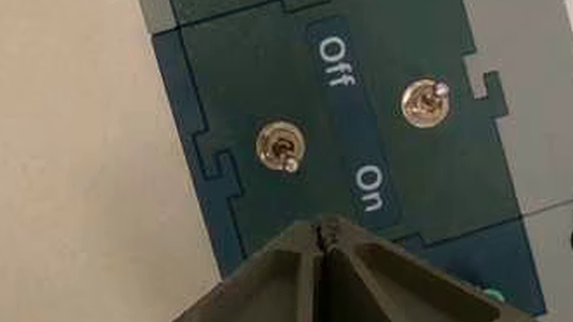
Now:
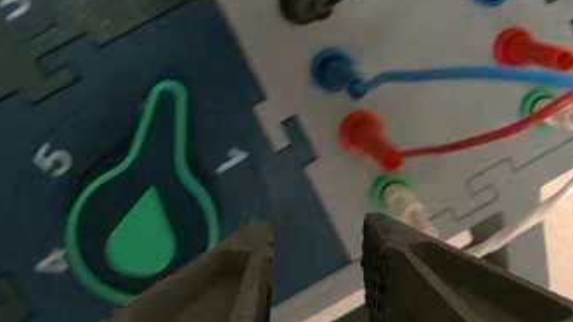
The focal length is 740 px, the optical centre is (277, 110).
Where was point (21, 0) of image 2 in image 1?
[378, 199]
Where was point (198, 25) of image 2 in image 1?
[506, 243]
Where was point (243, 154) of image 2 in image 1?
out of view
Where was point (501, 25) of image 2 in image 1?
out of view
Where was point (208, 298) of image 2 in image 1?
on the gripper
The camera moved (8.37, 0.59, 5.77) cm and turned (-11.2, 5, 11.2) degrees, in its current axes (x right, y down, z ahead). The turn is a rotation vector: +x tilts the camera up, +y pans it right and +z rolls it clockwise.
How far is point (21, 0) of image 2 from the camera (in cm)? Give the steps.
Match in image 1: (378, 199)
Lens distortion: small
Corrected for the turn = (378, 199) rotated by (11.2, -5, -11.2) degrees = (314, 40)
Disparity in x = 314 - 21 = 293 px
Pixels from centre = 314 - 277 = 37 px
Depth = (focal length * move right - pixels from centre * move ahead) / disparity = (740 * 8.37 - 37 * 5.77) / 293 = (6193.8 - 213.49) / 293 = 5980.31 / 293 = 20.4 cm
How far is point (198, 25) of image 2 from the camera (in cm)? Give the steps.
Match in image 1: (506, 243)
Lens distortion: small
Corrected for the turn = (506, 243) rotated by (11.2, -5, -11.2) degrees = (442, 57)
Disparity in x = 442 - 198 = 244 px
Pixels from centre = 442 - 277 = 165 px
Depth = (focal length * move right - pixels from centre * move ahead) / disparity = (740 * 8.37 - 165 * 5.77) / 244 = (6193.8 - 952.05) / 244 = 5241.75 / 244 = 21.5 cm
